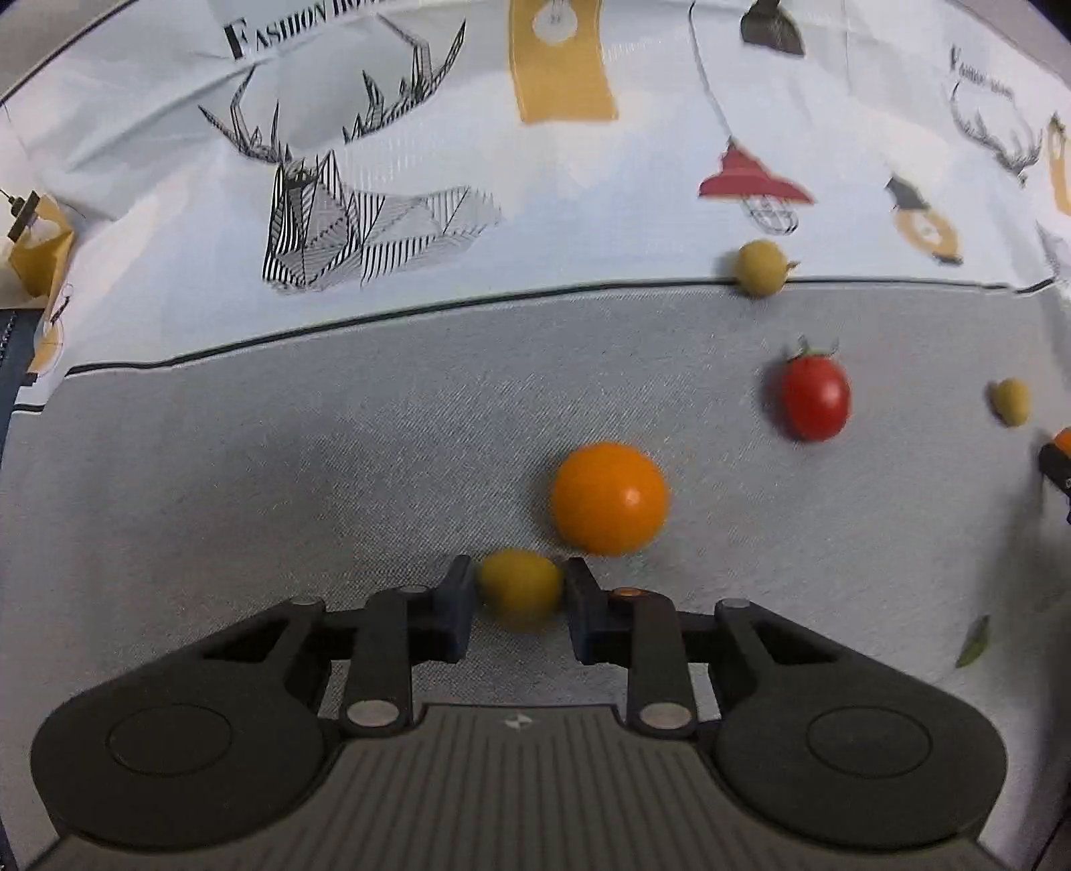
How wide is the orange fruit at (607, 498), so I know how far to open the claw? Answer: Somewhere near 4.0 cm.
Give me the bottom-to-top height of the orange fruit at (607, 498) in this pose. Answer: Its top is 2.3 cm up.
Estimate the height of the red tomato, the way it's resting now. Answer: It stands 2.3 cm high.
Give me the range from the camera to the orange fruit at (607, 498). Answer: Depth: 15.4 cm.
